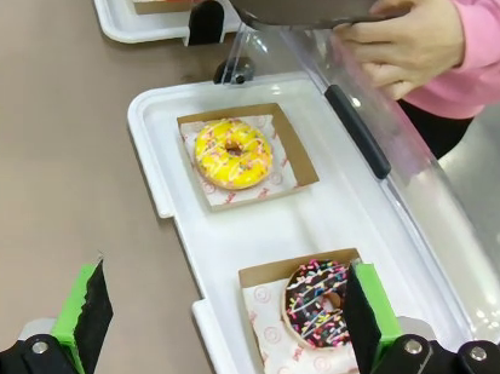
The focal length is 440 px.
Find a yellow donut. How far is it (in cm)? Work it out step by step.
Position in the image: (234, 155)
Opposite edges: (195, 154), (271, 154)
Size in the image = 271 - 195 = 76 px
Real size ≈ 9.3 cm
Distance from the camera = focal length × real size / size in the image = 440 × 9.3 / 76 = 53.8 cm
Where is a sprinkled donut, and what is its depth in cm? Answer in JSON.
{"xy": [315, 293], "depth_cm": 41.6}
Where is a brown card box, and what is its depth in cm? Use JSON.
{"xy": [302, 164], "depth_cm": 53.1}
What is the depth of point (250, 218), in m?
0.494
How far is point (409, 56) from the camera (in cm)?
38.5
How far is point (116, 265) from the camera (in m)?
0.443
